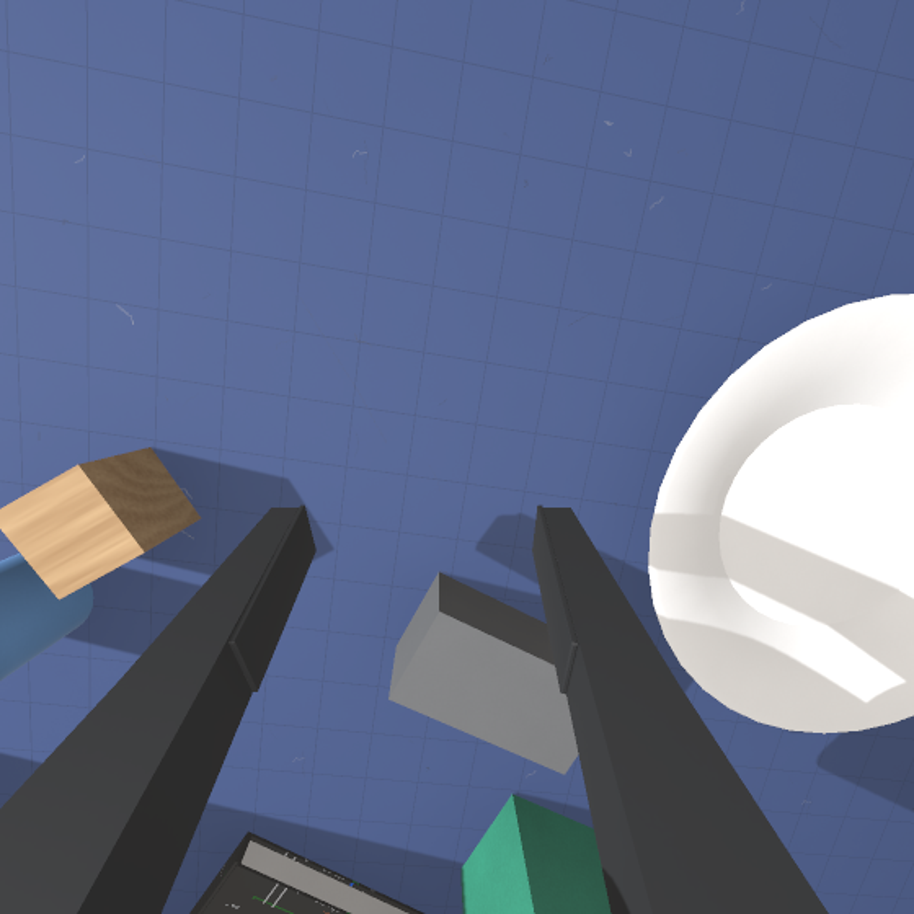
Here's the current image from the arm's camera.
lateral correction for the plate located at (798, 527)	Right
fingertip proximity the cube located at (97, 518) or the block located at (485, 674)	The block
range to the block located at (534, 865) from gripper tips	13 cm
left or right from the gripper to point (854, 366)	Right
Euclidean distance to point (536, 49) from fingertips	13 cm
